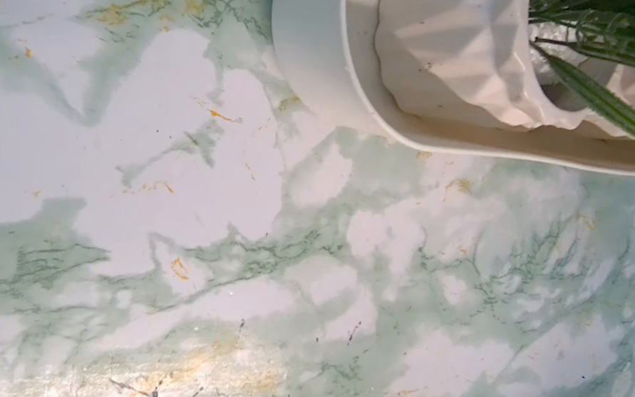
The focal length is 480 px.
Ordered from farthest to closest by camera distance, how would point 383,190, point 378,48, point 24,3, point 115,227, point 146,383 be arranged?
point 383,190
point 378,48
point 146,383
point 115,227
point 24,3

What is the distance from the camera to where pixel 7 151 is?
17.6cm

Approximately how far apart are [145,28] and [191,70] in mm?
27

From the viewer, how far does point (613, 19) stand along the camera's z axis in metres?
0.194

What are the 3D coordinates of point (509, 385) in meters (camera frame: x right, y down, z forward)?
(0.141, 0.131, 0.393)

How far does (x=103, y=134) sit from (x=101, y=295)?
6.9 centimetres

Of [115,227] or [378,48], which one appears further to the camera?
[378,48]

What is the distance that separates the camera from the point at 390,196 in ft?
0.960

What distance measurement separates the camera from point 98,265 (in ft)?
0.674

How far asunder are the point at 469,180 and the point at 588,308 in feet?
0.609

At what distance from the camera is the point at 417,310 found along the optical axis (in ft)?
1.062

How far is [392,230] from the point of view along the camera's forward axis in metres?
0.299

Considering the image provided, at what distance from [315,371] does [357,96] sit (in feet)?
0.570

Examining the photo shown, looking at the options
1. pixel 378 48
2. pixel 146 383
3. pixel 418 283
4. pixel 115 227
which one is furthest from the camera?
pixel 418 283

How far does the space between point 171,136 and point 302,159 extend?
0.072 m

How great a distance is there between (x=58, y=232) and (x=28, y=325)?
40 millimetres

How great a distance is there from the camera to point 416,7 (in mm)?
233

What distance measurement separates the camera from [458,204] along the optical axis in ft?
1.066

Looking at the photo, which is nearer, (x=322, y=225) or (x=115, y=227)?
(x=115, y=227)

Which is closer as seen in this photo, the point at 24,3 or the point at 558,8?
the point at 24,3

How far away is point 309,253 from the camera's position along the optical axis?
0.269 meters

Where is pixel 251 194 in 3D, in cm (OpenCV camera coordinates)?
(-3.5, -0.3, 24.2)

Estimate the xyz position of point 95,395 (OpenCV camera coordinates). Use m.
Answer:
(-0.105, 0.087, 0.216)
